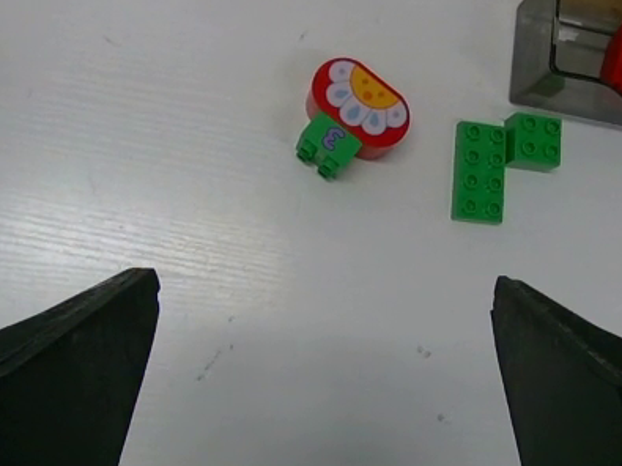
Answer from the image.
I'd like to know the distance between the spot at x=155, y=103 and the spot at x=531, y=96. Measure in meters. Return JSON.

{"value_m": 0.236}

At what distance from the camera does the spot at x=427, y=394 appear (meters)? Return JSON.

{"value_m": 0.374}

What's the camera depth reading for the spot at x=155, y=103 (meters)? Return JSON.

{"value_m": 0.375}

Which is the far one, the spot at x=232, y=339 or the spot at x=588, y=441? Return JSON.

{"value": "spot at x=232, y=339"}

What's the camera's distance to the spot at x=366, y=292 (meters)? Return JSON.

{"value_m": 0.377}

